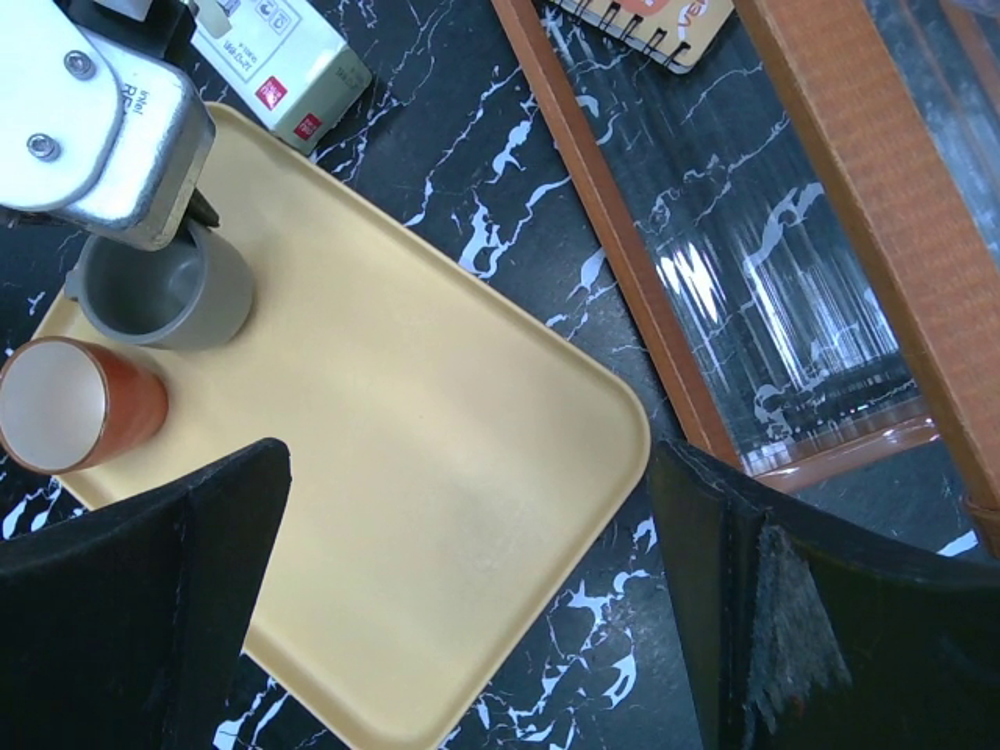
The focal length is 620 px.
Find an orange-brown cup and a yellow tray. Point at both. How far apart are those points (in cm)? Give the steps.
Orange-brown cup: at (78, 405), depth ≈ 28.0 cm
Yellow tray: at (466, 452), depth ≈ 29.8 cm
Offset across the image ≈ 17.9 cm
Depth offset = 29.8 − 28.0 = 1.8 cm
Straight-line distance = √(offset across the image² + depth offset²) = √(17.9² + 1.8²) = 18.0 cm
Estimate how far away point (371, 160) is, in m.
0.315
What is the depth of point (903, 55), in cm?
12.7
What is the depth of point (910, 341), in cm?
12.4
